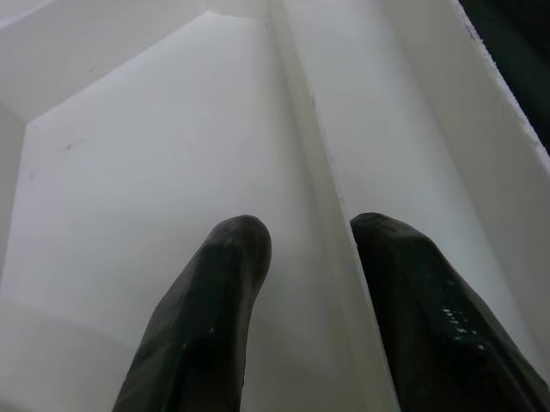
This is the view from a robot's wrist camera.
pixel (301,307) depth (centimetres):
10.7
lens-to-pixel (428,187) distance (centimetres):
13.3
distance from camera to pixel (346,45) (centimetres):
17.1
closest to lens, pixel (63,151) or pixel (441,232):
pixel (441,232)
